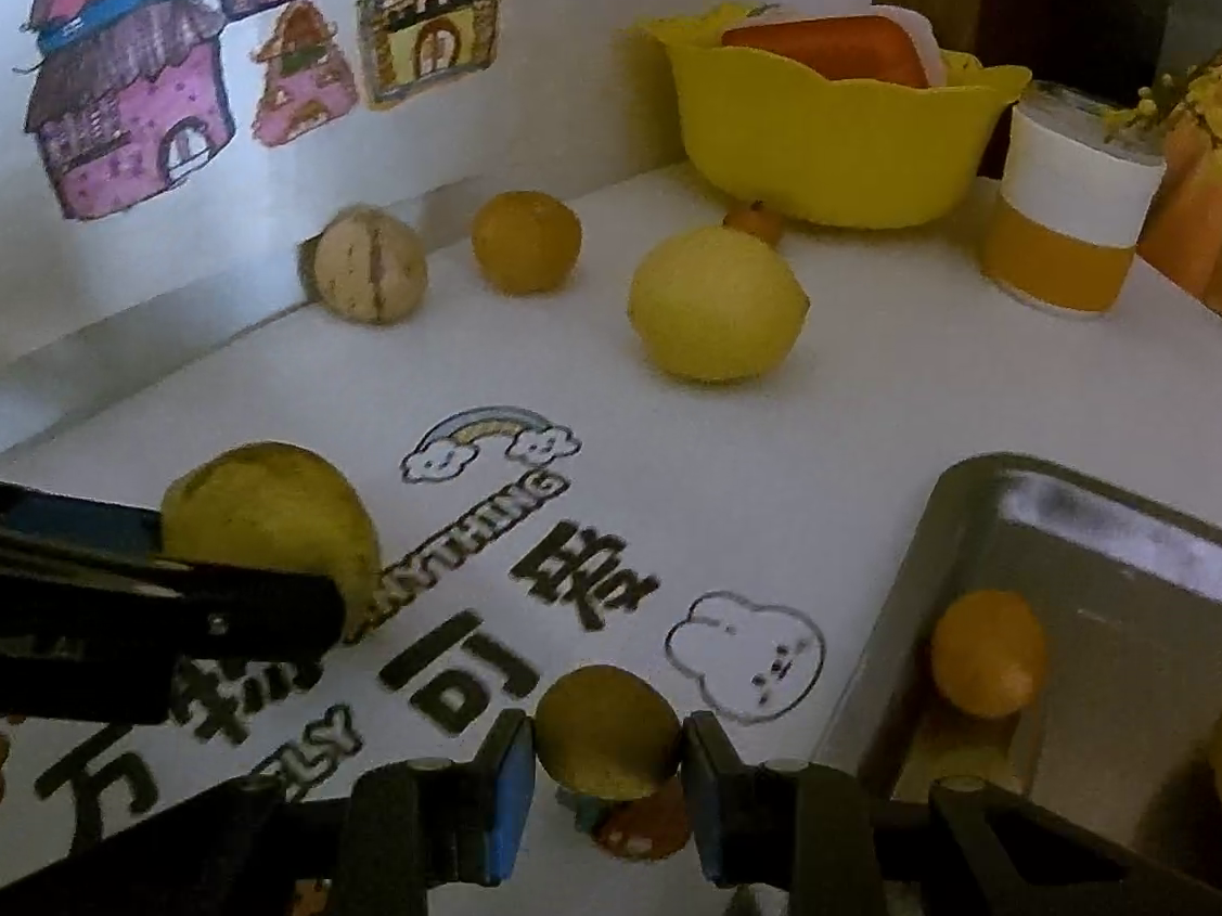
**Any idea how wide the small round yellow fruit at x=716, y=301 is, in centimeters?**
That'd be about 5.8 cm.

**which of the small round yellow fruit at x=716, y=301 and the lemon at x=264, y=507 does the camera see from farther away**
The small round yellow fruit.

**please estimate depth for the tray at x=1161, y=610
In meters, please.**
0.212 m or so.

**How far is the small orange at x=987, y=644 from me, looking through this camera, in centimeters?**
17.8 cm.

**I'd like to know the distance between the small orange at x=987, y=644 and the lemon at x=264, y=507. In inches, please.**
Just about 6.6 in.

